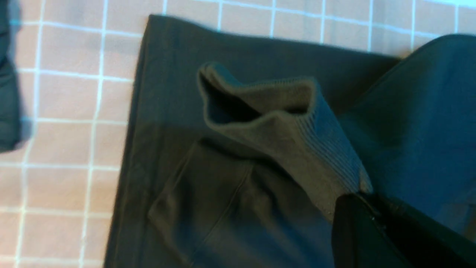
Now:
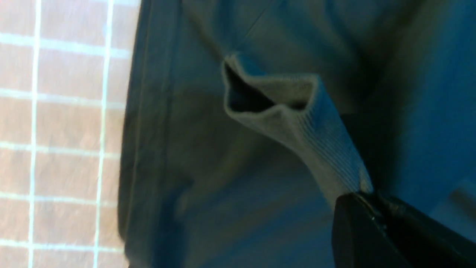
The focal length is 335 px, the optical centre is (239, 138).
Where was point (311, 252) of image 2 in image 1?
out of view
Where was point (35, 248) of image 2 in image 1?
out of view
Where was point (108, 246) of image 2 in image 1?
out of view
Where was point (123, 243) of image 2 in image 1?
out of view
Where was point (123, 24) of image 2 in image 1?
[92, 244]
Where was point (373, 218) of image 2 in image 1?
on the gripper
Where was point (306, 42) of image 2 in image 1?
[254, 246]
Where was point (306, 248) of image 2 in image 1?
out of view
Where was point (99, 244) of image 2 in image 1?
out of view
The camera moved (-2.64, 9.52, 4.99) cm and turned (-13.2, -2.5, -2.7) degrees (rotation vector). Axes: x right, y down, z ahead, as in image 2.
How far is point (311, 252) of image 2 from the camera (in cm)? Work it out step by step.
In image 1: out of view, so can't triangulate
Depth by eye ~ 28.5 cm
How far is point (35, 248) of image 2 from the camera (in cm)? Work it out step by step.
In image 1: out of view, so can't triangulate
Depth by eye ~ 25.8 cm
